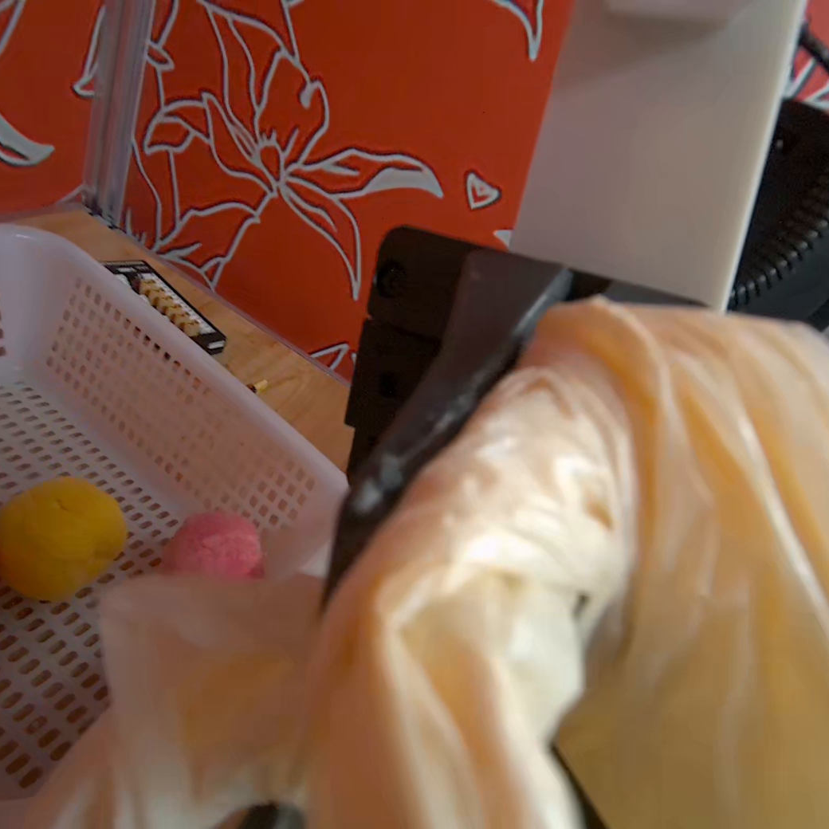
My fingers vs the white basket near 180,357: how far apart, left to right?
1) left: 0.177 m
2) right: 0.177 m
1)
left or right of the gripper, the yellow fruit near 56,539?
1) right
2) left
2)
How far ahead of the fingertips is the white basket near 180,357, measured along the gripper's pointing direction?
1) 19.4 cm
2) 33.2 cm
2)
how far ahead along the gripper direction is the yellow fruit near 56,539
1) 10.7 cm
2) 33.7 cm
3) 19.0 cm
3)
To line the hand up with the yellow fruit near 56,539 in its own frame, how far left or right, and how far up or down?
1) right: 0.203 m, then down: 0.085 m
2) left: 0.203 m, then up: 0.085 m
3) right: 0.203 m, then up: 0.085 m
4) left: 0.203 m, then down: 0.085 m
4)
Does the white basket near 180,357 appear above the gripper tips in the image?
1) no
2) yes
2)
